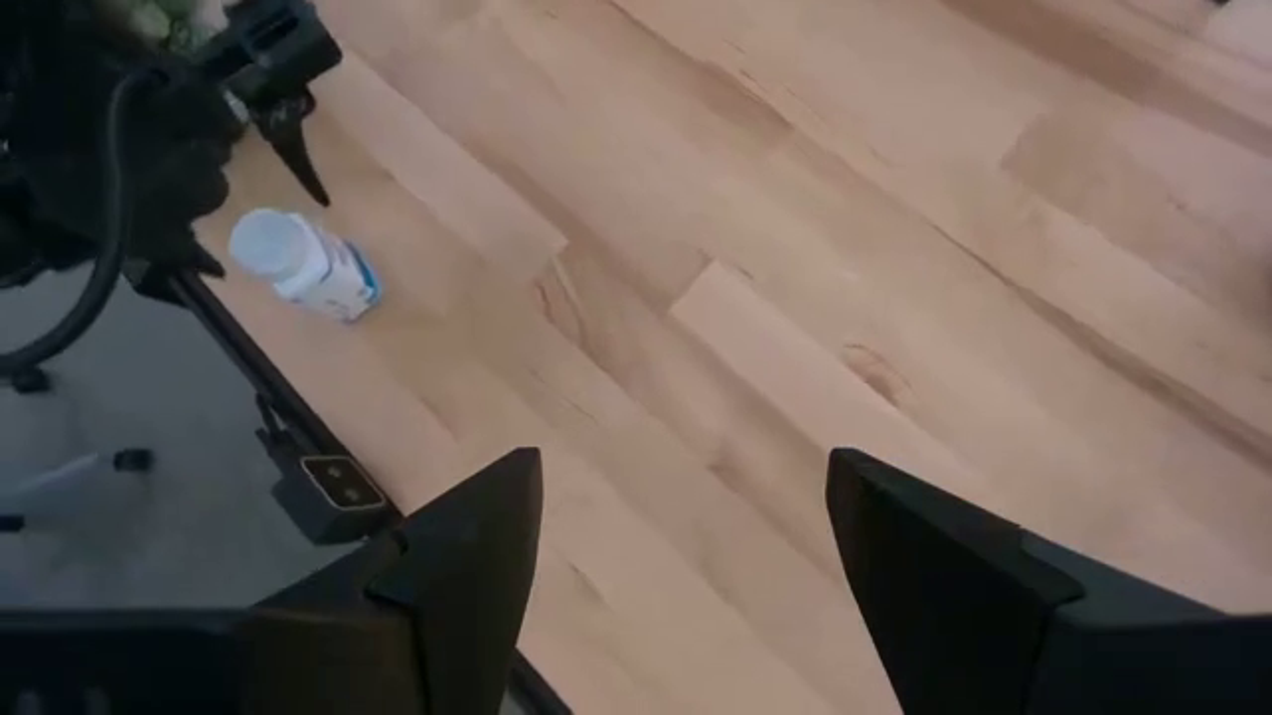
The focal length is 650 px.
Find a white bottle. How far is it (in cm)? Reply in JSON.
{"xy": [315, 269], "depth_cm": 37.3}
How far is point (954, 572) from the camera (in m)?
0.07
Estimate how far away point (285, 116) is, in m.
0.29
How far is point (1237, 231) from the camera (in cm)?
32.3
